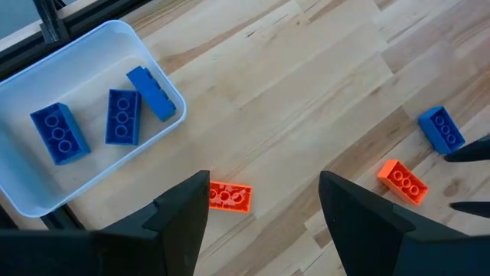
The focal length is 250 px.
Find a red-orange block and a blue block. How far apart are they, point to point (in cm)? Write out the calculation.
Red-orange block: pixel (230, 195), depth ≈ 30.5 cm
Blue block: pixel (53, 119), depth ≈ 27.9 cm
Gap across the image ≈ 22.0 cm
Depth gap = 30.5 - 27.9 = 2.6 cm
Distance = √(gap across the image² + depth gap²) = √(22.0² + 2.6²) = 22.2 cm
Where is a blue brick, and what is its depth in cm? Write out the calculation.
Position in the image: (125, 99)
Edges: (121, 144), (125, 91)
Size in pixels = √((125 - 121)² + (144 - 91)²) = 53 px
True size ≈ 6.3 cm
Depth = focal length · true size / size in pixels = 250 · 6.3 / 53 = 29.7 cm
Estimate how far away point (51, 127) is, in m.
0.276
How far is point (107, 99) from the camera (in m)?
0.305
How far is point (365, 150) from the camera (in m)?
0.359
